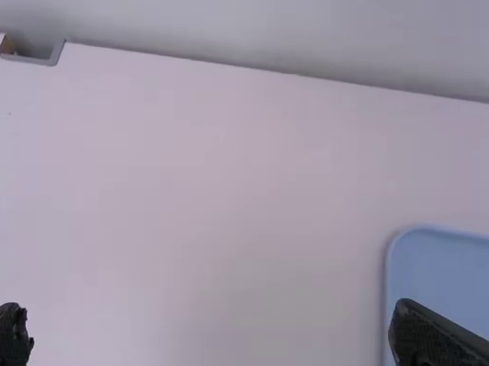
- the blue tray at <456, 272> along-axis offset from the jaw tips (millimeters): 169
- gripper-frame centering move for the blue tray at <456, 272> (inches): 8 to the right / 5 down
